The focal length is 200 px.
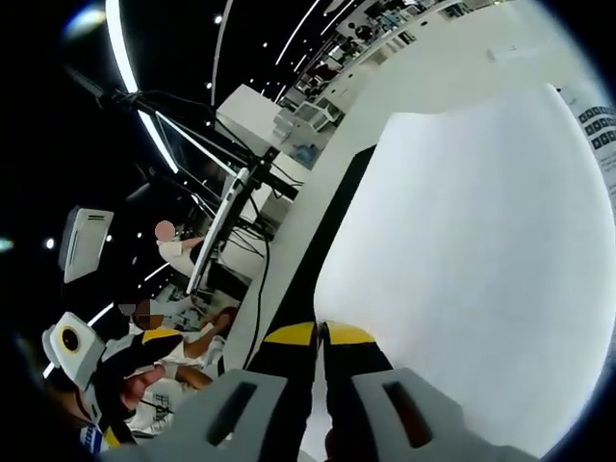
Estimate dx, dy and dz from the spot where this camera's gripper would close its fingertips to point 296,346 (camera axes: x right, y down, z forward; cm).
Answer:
(-1.3, -1.2, -4.4)

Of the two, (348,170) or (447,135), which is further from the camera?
(348,170)

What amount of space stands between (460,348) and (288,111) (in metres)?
3.882

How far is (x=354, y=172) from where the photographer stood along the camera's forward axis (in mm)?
263

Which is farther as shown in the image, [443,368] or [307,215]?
[307,215]

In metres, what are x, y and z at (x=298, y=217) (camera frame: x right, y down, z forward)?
(-0.030, -0.033, 0.362)

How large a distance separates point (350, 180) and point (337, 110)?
3.006 meters

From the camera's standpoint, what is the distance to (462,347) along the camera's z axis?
0.062 m

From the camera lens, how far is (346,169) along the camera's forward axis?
0.968 feet

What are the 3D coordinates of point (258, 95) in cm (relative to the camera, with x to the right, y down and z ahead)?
(-131.0, -318.9, 370.7)

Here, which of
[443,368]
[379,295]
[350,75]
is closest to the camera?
[443,368]

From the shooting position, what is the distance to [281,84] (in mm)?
4035

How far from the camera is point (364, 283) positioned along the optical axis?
0.473 feet

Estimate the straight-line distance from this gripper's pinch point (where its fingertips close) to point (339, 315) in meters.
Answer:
0.024

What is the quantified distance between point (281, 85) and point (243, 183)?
525.4 centimetres

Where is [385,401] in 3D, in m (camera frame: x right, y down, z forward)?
(0.021, 0.051, 0.044)

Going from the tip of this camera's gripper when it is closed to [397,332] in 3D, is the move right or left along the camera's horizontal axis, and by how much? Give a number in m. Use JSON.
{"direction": "right", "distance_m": 0.042}

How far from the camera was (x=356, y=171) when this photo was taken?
0.259 m

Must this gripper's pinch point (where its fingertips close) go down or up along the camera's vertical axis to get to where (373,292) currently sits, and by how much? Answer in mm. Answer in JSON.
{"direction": "up", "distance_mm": 23}

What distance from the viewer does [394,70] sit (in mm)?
391

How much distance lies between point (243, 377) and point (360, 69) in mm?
2570

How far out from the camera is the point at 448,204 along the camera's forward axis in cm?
11.1

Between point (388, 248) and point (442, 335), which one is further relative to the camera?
point (388, 248)

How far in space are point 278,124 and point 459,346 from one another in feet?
13.170

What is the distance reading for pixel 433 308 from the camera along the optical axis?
87mm

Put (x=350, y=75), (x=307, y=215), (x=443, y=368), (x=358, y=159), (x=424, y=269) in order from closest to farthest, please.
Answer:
(x=443, y=368) < (x=424, y=269) < (x=358, y=159) < (x=307, y=215) < (x=350, y=75)

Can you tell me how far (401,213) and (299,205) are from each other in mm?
272
